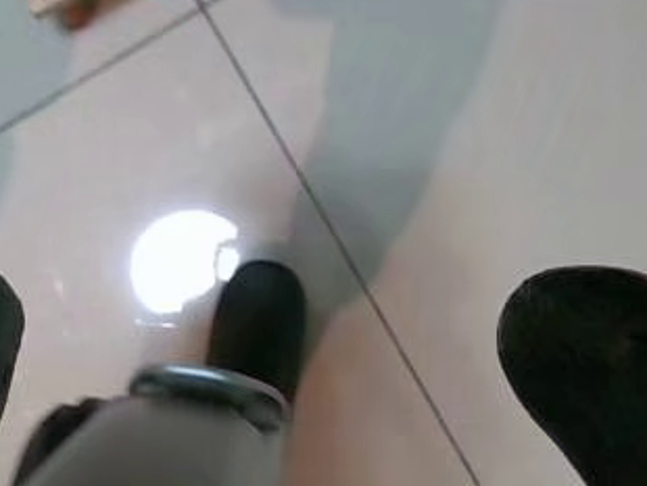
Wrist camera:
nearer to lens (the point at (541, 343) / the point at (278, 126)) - The point at (541, 343)
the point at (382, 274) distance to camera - 62.3 cm
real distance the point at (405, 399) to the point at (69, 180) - 30.1 cm
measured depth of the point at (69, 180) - 60.9 cm
